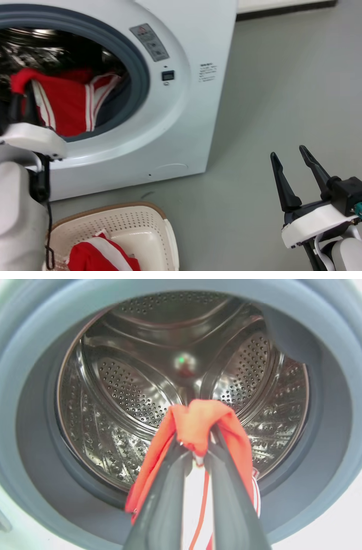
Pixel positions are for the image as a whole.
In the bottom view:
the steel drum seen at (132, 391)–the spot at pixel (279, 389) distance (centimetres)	41.6
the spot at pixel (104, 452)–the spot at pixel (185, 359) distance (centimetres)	30.7
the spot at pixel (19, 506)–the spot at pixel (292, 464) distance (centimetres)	31.8
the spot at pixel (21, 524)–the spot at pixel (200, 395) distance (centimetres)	44.1
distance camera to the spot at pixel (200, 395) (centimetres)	54.7
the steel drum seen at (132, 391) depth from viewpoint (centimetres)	56.1
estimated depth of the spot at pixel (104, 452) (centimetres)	46.8
